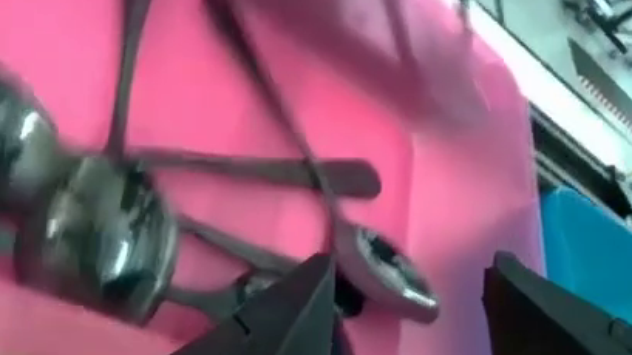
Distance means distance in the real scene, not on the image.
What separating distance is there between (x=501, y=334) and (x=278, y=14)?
0.635 ft

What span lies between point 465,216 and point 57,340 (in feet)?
0.565

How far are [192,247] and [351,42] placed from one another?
5.24 inches

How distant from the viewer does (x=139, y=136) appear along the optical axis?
180 mm

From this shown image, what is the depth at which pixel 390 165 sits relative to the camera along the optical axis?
0.260 m

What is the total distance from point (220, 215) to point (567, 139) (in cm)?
31.4

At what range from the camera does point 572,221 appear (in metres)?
0.243

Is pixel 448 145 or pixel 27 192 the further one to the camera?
pixel 448 145

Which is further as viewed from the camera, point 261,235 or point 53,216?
point 261,235

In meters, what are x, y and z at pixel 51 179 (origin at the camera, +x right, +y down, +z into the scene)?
(-0.075, 0.001, 0.150)

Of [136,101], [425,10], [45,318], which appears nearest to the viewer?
[45,318]

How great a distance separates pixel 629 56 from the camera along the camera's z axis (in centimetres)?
366.1

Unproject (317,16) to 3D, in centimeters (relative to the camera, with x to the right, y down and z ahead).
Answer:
(0.1, -7.7, 24.4)

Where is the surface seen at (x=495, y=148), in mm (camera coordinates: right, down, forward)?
(86, -14, 233)

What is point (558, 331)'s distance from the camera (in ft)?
0.228

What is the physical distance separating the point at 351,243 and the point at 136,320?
89 millimetres

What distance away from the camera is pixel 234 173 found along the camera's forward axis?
19.8 centimetres

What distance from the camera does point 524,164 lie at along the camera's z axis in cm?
21.6

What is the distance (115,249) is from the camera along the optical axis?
0.485 ft

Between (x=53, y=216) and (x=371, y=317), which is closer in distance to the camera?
(x=53, y=216)

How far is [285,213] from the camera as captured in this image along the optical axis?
0.204 meters

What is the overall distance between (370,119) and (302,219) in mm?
82

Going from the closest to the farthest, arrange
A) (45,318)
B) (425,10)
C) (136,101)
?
1. (45,318)
2. (136,101)
3. (425,10)
